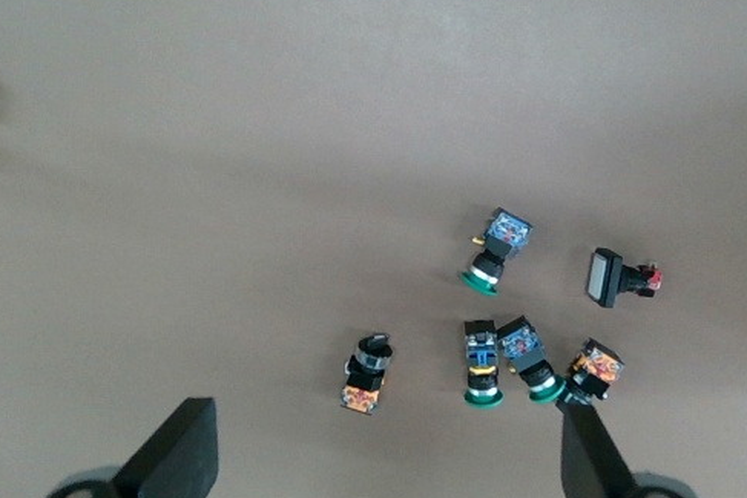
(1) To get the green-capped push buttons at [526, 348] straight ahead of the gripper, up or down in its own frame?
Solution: You'd move down.
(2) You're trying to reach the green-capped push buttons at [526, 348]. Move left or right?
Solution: Right, as far as I can tell.
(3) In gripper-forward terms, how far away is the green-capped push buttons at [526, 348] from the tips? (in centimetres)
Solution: Still 38.7 centimeters.
